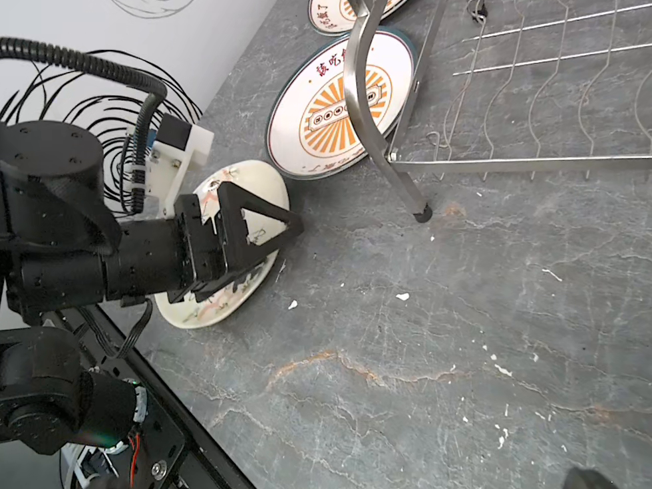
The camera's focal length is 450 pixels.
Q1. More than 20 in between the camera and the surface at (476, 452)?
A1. No.

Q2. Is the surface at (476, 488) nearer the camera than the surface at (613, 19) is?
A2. Yes.

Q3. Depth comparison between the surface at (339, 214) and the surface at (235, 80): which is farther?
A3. The surface at (235, 80).

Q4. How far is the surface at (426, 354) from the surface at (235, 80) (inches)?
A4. 20.8 in.

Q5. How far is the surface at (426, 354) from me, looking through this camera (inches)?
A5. 13.4 in.

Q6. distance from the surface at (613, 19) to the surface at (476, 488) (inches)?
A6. 14.8 in.

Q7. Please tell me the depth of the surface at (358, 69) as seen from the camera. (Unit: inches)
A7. 12.0 in.

